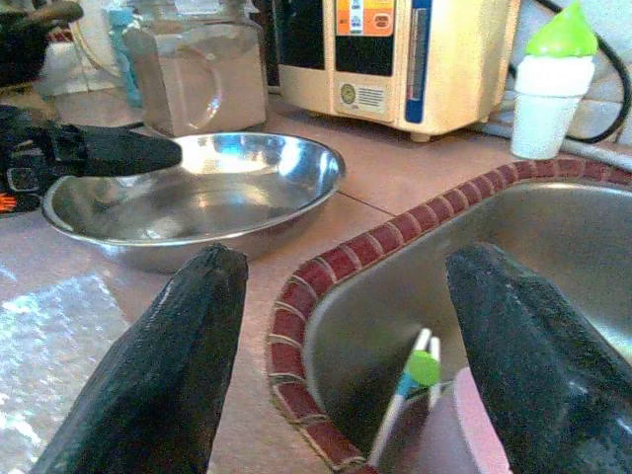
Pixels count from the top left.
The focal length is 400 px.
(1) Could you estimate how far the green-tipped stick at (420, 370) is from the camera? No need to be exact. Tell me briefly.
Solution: Seen from the camera, the green-tipped stick at (420, 370) lies at a depth of 28 centimetres.
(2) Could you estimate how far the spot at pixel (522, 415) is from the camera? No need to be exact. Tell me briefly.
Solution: Seen from the camera, the spot at pixel (522, 415) lies at a depth of 7 centimetres.
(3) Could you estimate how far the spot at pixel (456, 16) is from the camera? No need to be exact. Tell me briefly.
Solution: Seen from the camera, the spot at pixel (456, 16) lies at a depth of 30 centimetres.
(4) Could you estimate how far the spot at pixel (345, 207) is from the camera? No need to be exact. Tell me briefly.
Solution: Seen from the camera, the spot at pixel (345, 207) lies at a depth of 27 centimetres.
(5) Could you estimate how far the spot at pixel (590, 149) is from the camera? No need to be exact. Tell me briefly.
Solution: Seen from the camera, the spot at pixel (590, 149) lies at a depth of 34 centimetres.
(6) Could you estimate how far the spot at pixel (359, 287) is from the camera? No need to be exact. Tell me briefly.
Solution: Seen from the camera, the spot at pixel (359, 287) lies at a depth of 23 centimetres.
